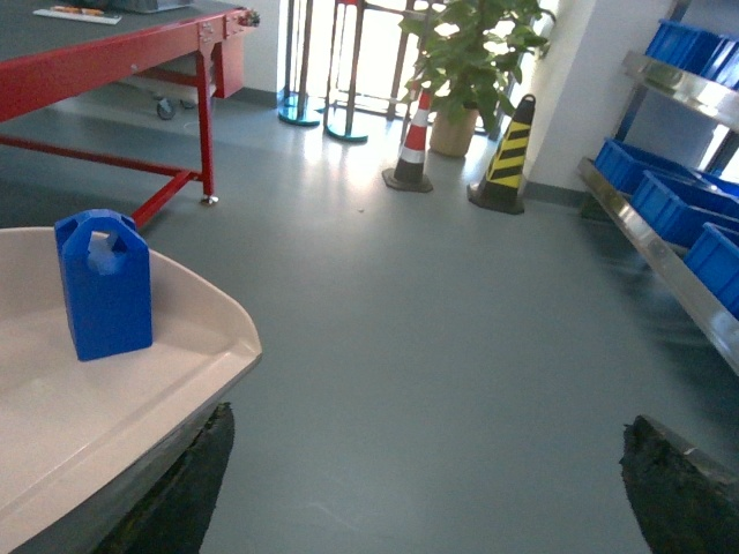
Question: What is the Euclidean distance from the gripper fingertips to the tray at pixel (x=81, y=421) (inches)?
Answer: ~9.8 in

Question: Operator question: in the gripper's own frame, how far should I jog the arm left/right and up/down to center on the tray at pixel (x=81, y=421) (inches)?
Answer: 7.1 in to the left, then 5.1 in down

